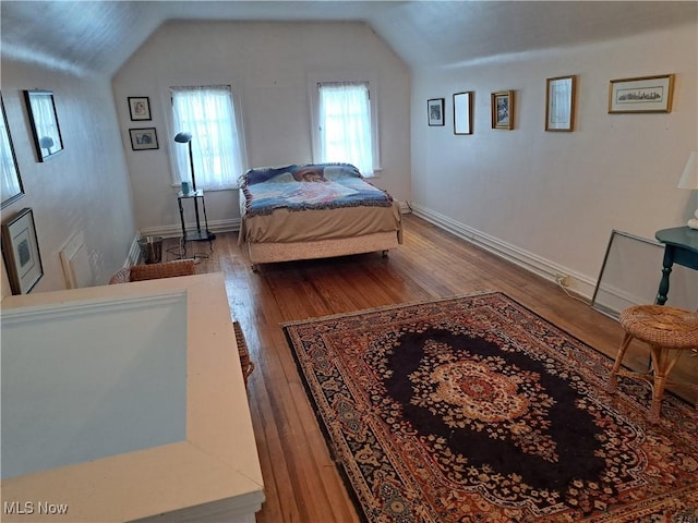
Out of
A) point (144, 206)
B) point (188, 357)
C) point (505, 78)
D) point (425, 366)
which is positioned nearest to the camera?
point (188, 357)

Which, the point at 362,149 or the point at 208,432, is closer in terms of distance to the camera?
the point at 208,432

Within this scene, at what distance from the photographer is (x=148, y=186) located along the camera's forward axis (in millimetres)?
5746

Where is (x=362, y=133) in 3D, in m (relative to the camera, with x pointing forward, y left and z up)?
(6.28, -0.18, 1.71)

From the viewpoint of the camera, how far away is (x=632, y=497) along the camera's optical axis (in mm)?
1825

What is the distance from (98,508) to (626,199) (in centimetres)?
347

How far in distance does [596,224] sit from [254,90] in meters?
4.18

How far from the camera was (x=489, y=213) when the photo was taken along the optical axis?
16.0ft

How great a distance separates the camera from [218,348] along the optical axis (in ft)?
4.53

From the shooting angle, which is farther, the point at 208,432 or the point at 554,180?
the point at 554,180

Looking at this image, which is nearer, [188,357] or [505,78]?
[188,357]

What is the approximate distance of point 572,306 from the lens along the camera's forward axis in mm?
3486

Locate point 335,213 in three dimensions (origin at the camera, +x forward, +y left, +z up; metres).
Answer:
(4.33, 0.13, 0.45)

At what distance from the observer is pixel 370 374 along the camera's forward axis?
107 inches

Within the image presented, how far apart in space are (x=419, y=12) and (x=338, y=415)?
3983 millimetres

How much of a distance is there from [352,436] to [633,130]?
2.67 m

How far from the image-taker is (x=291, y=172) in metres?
5.71

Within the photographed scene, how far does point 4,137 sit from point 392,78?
16.8 ft

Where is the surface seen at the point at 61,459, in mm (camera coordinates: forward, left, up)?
(1688, 1030, -709)

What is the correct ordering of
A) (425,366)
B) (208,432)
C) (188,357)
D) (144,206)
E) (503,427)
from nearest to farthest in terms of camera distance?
(208,432), (188,357), (503,427), (425,366), (144,206)

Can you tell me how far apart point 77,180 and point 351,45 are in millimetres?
4033

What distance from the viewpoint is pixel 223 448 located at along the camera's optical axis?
0.98 metres

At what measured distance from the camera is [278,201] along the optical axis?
14.5 ft
